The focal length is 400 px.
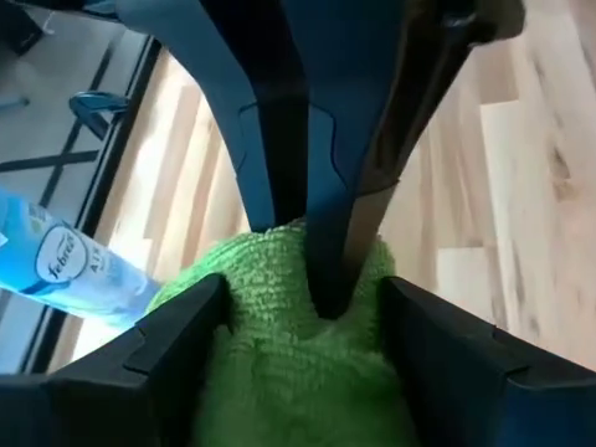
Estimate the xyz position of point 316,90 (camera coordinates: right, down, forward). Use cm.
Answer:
(0.3, -2.3, 7.1)

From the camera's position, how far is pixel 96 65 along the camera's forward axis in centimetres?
229.9

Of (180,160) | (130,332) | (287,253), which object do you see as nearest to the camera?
(130,332)

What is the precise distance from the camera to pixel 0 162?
2.124 metres

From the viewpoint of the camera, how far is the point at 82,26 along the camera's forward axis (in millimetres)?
2580

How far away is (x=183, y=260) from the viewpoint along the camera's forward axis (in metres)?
0.391

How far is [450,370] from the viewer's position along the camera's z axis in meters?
0.077

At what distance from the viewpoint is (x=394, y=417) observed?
0.295ft

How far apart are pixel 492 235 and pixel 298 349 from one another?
27.8 cm

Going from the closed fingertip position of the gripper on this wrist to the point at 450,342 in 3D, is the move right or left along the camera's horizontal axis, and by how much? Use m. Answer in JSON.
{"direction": "right", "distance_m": 0.026}

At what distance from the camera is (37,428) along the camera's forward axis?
0.034m

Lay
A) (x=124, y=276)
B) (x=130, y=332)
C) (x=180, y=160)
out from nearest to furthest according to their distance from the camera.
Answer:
(x=130, y=332) → (x=124, y=276) → (x=180, y=160)

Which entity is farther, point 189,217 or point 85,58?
point 85,58

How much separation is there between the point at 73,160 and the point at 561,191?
6.922 ft

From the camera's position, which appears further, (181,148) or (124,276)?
(181,148)

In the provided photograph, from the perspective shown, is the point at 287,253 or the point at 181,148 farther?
the point at 181,148

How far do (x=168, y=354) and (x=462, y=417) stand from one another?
0.174 ft

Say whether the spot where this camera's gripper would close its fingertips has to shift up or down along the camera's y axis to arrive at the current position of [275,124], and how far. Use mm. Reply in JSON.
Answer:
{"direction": "up", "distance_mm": 40}

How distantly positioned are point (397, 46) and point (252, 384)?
0.228 ft

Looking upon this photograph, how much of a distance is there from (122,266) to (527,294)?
12.13 inches

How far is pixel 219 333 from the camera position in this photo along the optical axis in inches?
3.59

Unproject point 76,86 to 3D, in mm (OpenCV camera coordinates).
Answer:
(-1299, -804, 2262)

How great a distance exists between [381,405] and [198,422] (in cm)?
4.0

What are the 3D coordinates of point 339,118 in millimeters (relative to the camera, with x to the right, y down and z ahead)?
(7, -18, 71)

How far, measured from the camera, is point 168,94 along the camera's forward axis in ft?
1.706

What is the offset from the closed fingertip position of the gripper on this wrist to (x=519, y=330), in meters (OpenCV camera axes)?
(0.150, 0.054, 0.176)

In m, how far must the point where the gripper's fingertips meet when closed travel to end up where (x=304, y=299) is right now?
0.019
